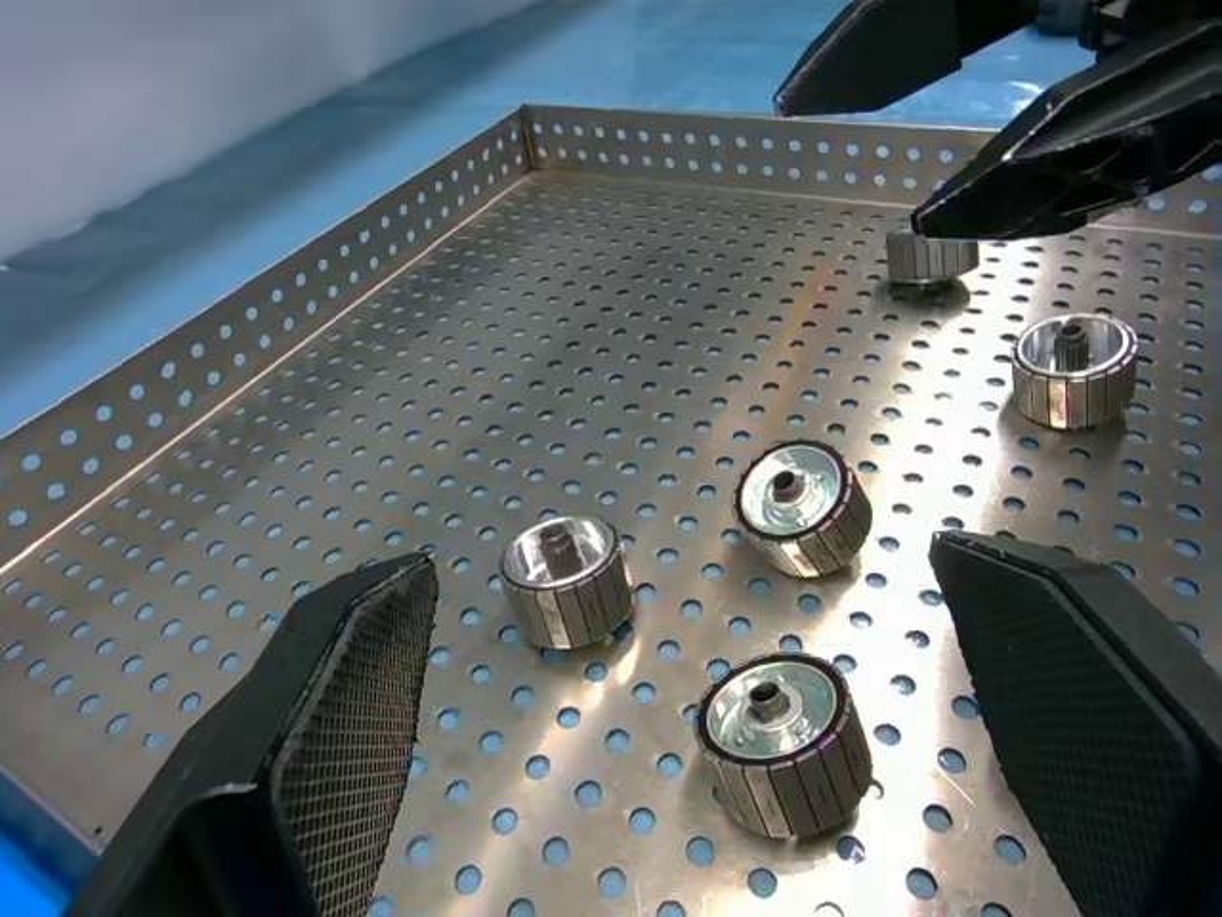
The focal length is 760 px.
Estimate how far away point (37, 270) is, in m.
0.448
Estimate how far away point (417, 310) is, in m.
0.364
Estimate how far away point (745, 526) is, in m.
0.217
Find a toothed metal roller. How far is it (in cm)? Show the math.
Pixel: (804, 511)
Opposite edges: (761, 454), (843, 565)
Apparent size = sqrt((843 - 761)^2 + (565 - 454)^2) = 138 px
Actual size ≈ 4.0 cm
Depth = focal length * actual size / apparent size = 760 * 4.0 / 138 = 22.0 cm
